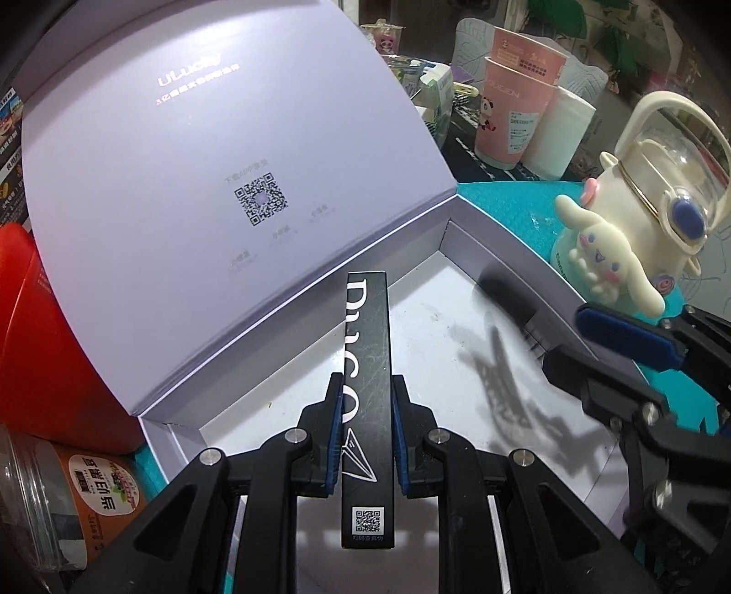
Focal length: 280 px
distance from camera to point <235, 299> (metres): 0.110
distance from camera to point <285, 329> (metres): 0.136
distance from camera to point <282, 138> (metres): 0.109
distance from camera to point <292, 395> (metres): 0.155
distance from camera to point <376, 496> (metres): 0.079
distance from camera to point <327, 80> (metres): 0.112
